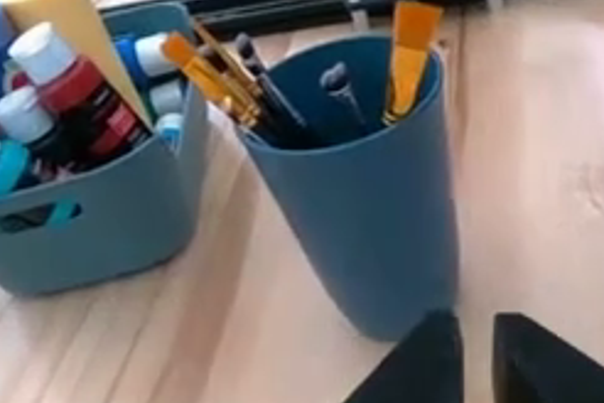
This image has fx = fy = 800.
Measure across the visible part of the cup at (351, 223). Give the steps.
Real size ≈ 13.2 cm
Edges: (337, 39), (360, 331)
Apparent size = √((360 − 337)² + (331 − 39)²) = 293 px
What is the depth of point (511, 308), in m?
0.375
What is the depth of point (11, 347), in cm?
42.9
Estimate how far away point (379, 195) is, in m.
0.306
